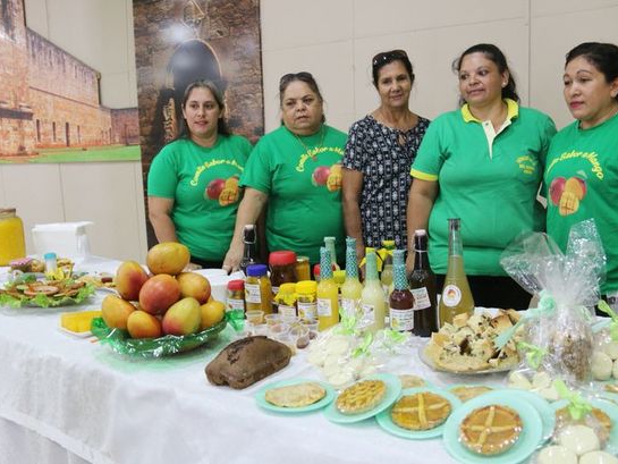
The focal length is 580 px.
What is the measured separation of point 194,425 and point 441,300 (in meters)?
0.63

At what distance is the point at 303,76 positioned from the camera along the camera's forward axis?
7.74 feet

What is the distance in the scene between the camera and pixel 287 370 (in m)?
1.24

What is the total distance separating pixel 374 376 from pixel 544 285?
1.23 feet

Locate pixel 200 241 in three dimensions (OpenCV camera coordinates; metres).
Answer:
(-0.49, 0.04, 2.62)

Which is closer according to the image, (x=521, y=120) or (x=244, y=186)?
(x=521, y=120)

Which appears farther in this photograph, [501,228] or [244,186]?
[244,186]

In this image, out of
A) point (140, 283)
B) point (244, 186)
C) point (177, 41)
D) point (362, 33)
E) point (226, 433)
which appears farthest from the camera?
point (177, 41)

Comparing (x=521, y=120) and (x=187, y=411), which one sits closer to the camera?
(x=187, y=411)

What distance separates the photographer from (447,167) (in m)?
2.07

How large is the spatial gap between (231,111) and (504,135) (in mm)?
1933

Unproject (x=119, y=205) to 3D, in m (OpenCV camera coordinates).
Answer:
(-1.40, -0.19, 4.30)

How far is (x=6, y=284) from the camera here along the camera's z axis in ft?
6.21

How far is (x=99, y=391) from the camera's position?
132 centimetres

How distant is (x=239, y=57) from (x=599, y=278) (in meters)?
2.75

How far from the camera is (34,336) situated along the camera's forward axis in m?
1.55

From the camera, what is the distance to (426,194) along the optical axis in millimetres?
2179

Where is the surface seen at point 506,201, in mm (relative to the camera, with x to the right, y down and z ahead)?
(683, -106, 1997)

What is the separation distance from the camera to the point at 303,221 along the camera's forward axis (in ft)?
8.04

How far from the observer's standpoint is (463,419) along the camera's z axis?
3.07 ft

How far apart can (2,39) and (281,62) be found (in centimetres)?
275

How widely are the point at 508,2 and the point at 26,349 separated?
7.90 feet

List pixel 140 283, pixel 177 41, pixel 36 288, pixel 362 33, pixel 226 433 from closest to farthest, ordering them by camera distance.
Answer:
pixel 226 433, pixel 140 283, pixel 36 288, pixel 362 33, pixel 177 41
